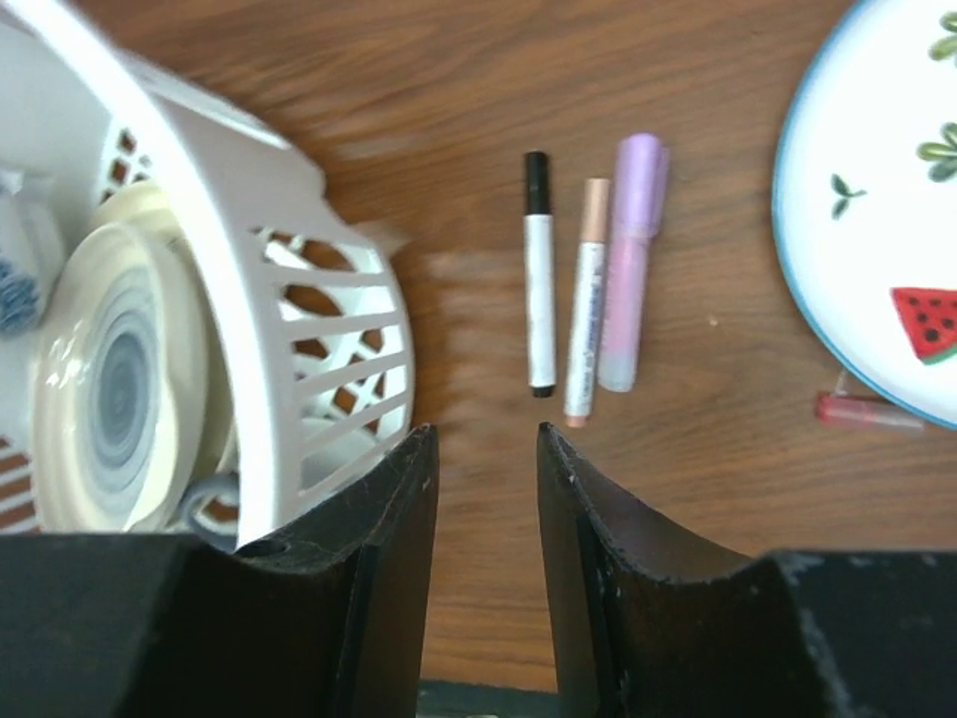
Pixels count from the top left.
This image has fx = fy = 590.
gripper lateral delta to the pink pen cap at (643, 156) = 69 mm right
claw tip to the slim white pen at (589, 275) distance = 157 mm
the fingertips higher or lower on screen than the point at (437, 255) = lower
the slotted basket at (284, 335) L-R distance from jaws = 63 mm left
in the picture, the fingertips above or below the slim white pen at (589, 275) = below
